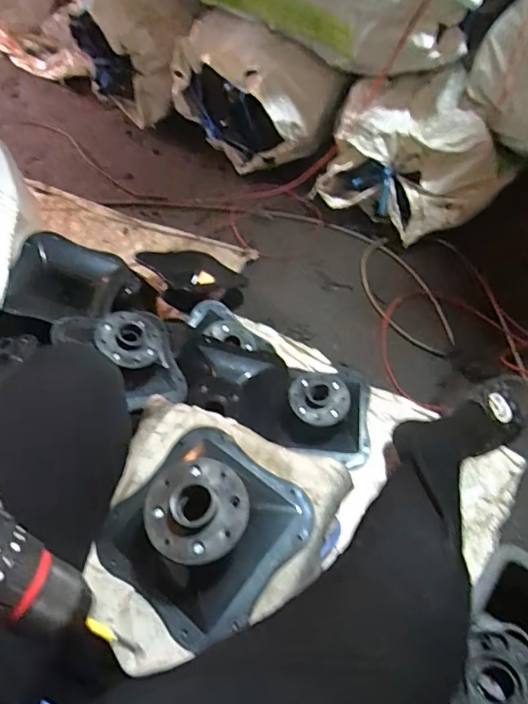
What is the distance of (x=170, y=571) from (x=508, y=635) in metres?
0.363

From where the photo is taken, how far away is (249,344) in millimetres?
841

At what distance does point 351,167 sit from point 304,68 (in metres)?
0.239

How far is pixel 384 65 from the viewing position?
88.8 cm

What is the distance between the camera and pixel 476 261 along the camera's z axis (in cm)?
116.5

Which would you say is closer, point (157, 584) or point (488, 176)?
point (157, 584)

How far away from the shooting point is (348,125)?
97.4cm

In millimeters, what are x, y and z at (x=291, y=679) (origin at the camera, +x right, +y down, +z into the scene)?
(21, 255, 374)

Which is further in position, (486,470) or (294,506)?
(486,470)

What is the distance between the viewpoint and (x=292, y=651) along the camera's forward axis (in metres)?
0.389

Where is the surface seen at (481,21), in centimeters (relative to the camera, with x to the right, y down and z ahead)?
(40.5, -61.6, 91.4)

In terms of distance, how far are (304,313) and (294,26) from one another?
56.5cm

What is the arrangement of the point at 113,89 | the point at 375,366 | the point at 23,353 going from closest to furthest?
the point at 23,353 → the point at 375,366 → the point at 113,89

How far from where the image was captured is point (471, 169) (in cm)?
95.2

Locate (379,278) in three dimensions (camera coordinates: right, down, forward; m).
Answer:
(0.246, -0.156, 1.039)

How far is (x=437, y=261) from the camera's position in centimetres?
104.3

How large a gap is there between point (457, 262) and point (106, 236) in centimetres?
79.2

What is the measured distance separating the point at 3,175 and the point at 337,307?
665 mm

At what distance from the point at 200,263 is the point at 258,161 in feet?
1.134

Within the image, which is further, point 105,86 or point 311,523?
point 105,86

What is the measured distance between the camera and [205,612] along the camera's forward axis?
46.3cm

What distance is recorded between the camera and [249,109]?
1086mm

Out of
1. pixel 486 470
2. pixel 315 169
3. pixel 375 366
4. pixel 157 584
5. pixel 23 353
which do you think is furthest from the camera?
pixel 315 169
